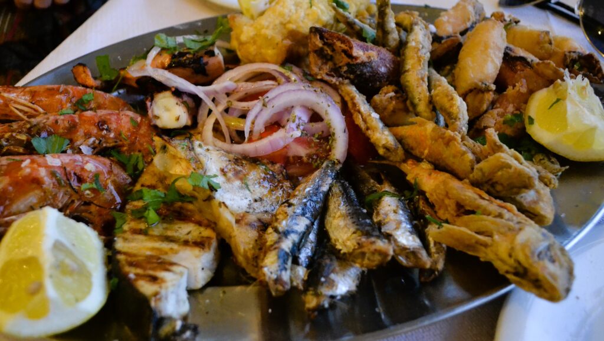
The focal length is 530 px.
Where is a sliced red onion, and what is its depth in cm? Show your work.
Position in the image: (317, 107)
Edges: (272, 97), (347, 131)
Size in the image = √((347 - 272)² + (131 - 97)²) = 82 px
True size ≈ 5.1 cm
Distance from the camera = focal length × true size / size in the image = 530 × 5.1 / 82 = 33.0 cm
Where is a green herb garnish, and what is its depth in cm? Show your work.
Position in the image: (50, 144)
Edges: (31, 143), (69, 143)
Size in the image = 69 - 31 = 38 px
True size ≈ 2.2 cm
Distance from the camera = focal length × true size / size in the image = 530 × 2.2 / 38 = 30.7 cm
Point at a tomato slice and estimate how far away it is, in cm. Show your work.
Position in the image: (358, 142)
Edges: (345, 111), (367, 162)
Size in the image = √((367 - 345)² + (162 - 111)²) = 56 px
True size ≈ 3.5 cm
Distance from the camera = focal length × true size / size in the image = 530 × 3.5 / 56 = 33.1 cm
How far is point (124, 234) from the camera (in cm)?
26.5
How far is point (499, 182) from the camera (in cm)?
26.4
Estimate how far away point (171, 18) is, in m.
0.485
